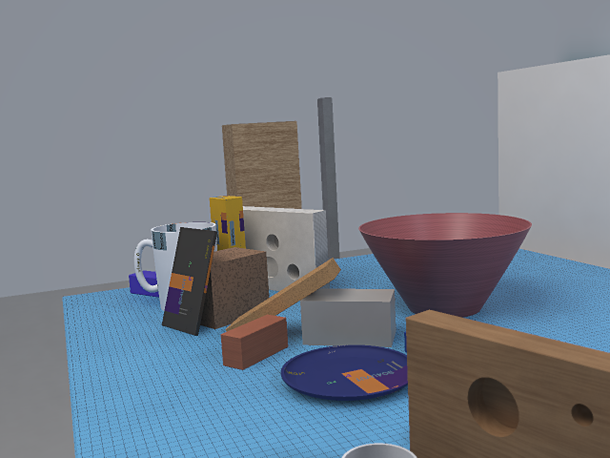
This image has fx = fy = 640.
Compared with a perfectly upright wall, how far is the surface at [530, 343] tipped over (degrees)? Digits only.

90

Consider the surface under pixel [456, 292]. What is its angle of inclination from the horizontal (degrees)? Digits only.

60

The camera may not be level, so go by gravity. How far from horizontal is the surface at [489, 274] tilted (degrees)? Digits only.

60

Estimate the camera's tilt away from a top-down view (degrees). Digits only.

81

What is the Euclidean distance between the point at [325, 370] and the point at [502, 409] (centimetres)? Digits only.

27

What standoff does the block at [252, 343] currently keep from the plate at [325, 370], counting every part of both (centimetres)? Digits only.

4

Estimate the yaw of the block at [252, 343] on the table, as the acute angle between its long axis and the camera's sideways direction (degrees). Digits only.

55

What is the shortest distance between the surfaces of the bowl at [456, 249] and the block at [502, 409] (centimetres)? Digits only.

29

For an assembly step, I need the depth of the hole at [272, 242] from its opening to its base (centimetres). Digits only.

2

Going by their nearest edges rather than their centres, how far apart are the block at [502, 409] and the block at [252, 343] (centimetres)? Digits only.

26

